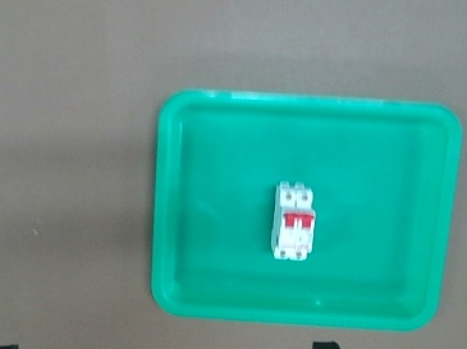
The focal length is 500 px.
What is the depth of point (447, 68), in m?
0.549
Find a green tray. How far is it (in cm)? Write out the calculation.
Location: (379, 160)
Edge pixels: (155, 201), (449, 219)
Size in the image = √((449 − 155)² + (219 − 201)²) = 295 px
Real size ≈ 33.3 cm
Distance = focal length × real size / size in the image = 500 × 33.3 / 295 = 56.4 cm
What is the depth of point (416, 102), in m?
0.551
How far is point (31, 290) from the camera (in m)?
0.614
